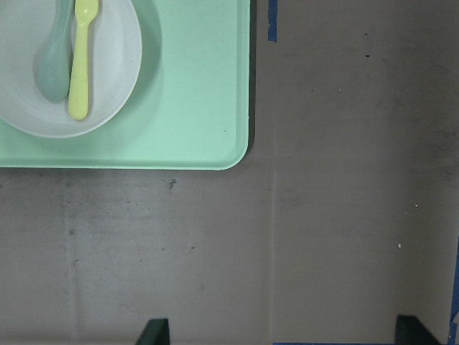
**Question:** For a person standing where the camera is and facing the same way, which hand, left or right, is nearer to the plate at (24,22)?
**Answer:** left

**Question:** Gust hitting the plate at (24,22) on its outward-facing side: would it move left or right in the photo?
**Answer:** right

